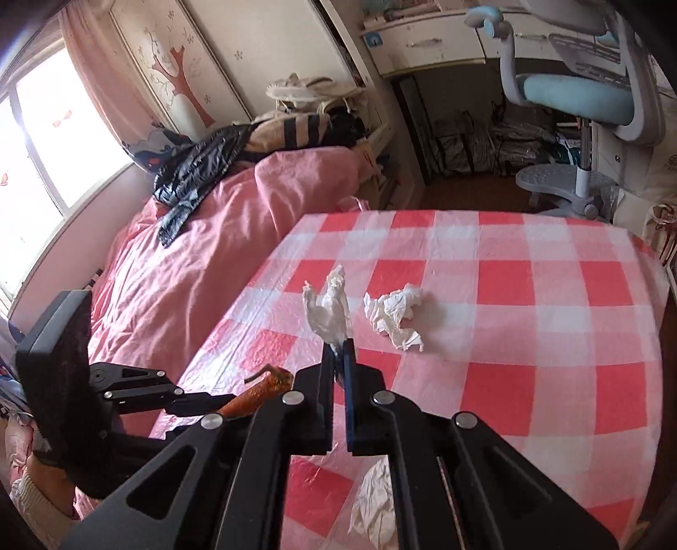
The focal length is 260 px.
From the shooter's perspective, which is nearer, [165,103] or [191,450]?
[191,450]

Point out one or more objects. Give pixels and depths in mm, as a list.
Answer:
- twisted tissue [330,309]: 131 mm
- bench [550,339]: 153 mm

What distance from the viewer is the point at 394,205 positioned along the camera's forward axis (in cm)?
99.1

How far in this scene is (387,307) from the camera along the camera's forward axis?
0.737 feet

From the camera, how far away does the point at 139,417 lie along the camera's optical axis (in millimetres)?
250

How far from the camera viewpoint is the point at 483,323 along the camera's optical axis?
0.19 meters

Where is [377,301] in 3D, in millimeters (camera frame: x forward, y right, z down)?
(236, 35, 16)

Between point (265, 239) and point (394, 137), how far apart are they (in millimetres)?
774

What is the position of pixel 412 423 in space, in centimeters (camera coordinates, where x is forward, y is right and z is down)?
(6.6, 2.2, 4.0)

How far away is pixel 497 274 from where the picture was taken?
0.22 metres

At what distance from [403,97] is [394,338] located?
1.09 m

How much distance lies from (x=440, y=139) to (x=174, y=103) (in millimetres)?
1539

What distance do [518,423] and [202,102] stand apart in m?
1.66

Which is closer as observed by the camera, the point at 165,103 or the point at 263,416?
the point at 263,416

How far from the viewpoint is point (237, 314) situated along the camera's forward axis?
1.095ft

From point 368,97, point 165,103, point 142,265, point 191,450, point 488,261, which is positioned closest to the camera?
point 191,450

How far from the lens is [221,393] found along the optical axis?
0.826 ft

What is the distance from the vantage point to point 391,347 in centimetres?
21.8
